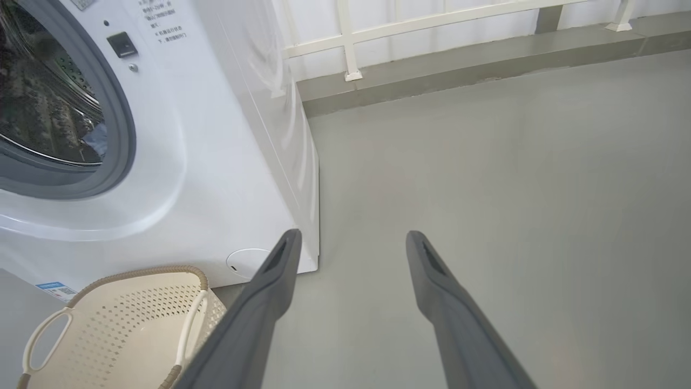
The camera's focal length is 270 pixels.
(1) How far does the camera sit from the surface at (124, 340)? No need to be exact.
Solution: 50cm
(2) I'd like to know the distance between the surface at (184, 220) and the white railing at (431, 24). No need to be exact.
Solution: 106cm
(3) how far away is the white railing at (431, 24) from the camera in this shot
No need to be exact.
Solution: 98cm
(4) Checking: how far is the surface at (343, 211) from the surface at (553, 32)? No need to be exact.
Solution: 122cm
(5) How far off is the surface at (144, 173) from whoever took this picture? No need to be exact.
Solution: 37cm
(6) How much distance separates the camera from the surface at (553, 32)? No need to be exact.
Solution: 107cm
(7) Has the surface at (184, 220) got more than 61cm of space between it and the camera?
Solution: nope
